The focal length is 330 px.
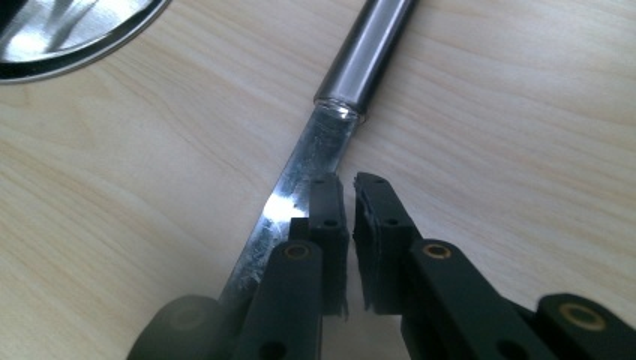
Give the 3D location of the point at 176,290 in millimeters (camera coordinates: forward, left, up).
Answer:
(113, 49, -38)

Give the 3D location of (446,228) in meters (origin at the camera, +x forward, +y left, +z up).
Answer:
(0.114, -0.045, -0.017)

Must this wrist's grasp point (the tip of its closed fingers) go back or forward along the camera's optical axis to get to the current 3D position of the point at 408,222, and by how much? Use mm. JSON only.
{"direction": "back", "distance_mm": 37}

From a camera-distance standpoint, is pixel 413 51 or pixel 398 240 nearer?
pixel 398 240

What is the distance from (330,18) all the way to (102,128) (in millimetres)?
111

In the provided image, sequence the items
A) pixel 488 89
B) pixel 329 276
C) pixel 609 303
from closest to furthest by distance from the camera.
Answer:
pixel 329 276 → pixel 609 303 → pixel 488 89

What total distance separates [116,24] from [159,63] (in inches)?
1.18

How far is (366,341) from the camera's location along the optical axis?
10.4cm

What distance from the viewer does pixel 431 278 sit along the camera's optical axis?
0.061m

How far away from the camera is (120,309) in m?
0.112

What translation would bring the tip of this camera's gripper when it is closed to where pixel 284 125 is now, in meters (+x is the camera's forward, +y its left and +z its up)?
(0.020, 0.022, 0.029)

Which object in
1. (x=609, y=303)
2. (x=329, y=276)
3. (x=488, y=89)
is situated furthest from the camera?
(x=488, y=89)

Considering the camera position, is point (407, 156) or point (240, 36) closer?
point (407, 156)

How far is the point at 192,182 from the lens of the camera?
12.6 centimetres

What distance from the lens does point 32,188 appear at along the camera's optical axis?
130mm

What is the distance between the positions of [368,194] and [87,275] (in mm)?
105

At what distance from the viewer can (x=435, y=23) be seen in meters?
0.145

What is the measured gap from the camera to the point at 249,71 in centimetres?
14.2

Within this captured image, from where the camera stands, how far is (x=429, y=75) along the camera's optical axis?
13.6 cm

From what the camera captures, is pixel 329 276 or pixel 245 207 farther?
pixel 245 207

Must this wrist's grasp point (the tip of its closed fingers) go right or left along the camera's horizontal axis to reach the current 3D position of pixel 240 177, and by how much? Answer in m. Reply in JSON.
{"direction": "left", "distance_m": 0.038}

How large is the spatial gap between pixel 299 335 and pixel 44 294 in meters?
0.117

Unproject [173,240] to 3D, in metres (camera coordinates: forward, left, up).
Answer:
(0.119, 0.053, -0.022)

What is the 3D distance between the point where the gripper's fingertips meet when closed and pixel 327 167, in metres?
0.017

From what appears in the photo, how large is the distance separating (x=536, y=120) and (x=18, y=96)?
220 mm

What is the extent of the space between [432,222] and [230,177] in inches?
3.02

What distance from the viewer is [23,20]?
6.03 inches
